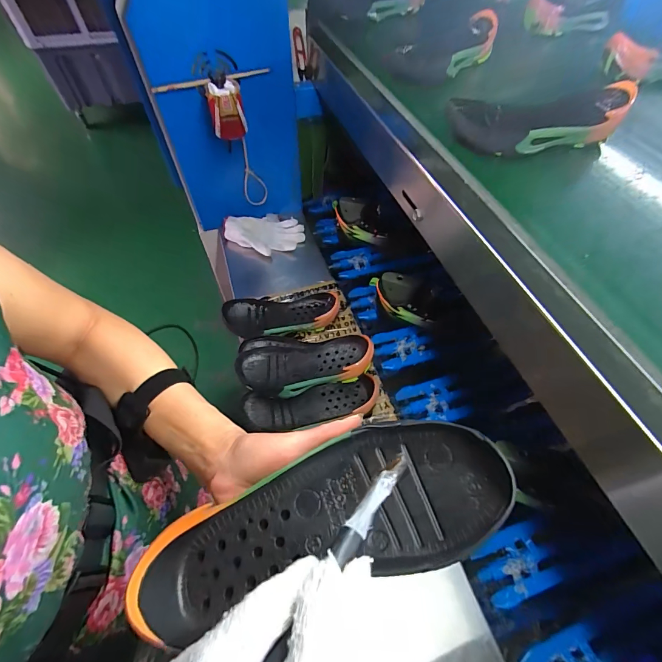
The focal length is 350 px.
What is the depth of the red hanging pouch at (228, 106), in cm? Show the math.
Edge pixels: (226, 78), (238, 140)
Actual size ≈ 12.7 cm
Size in the image = √((238 - 226)² + (140 - 78)²) = 63 px
Distance = focal length × actual size / size in the image = 350 × 12.7 / 63 = 70.6 cm
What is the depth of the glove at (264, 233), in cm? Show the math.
Edge pixels: (224, 237), (304, 233)
Actual size ≈ 20.8 cm
Size in the image = √((304 - 224)² + (237 - 233)²) = 80 px
Distance = focal length × actual size / size in the image = 350 × 20.8 / 80 = 91.0 cm
